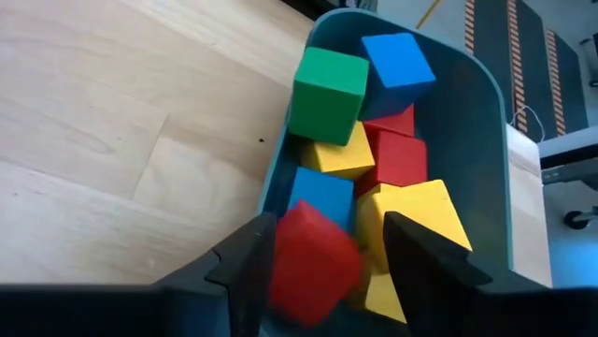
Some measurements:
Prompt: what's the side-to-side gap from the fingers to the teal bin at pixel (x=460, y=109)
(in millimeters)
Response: Right: 80 mm

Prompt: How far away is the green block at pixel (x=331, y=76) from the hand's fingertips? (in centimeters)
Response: 6.0 cm

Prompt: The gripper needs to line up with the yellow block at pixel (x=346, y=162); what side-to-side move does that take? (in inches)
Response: Right: 0.4 in

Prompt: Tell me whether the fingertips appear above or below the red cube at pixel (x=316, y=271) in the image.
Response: Above

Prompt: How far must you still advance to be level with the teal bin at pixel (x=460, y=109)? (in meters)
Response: 0.077 m

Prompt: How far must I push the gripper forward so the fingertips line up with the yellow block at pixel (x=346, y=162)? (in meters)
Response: 0.045 m

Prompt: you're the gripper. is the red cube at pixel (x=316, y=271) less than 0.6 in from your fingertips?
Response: No

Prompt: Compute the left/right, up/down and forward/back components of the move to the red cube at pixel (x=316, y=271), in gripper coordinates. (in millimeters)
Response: Left: 4 mm, down: 29 mm and forward: 8 mm

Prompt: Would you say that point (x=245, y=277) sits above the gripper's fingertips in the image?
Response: No

